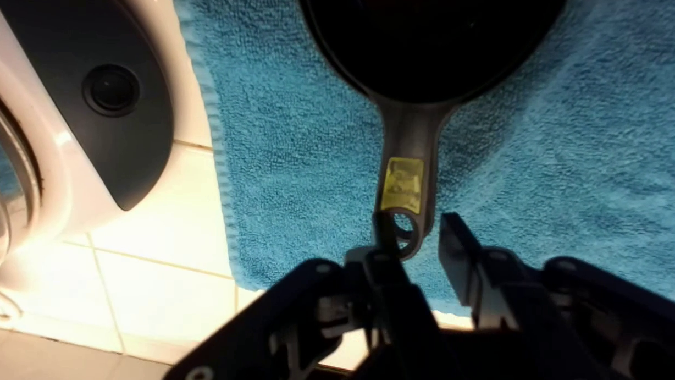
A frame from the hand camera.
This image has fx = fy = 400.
The towel at (297, 171) lies at roughly 226 millimetres from the camera.
The distance separating the towel at (297, 171) and the pot at (429, 50) is roughly 96 millimetres.
In this image, the depth of the pot at (429, 50) is roughly 169 millimetres.
The camera depth at the spot at (517, 166) is 205 millimetres.
The depth of the spot at (15, 216) is 179 millimetres.
Seen from the camera, the spot at (535, 90) lies at a depth of 181 millimetres.
The distance separating the spot at (84, 170) and the spot at (241, 24) is roughly 102 millimetres.
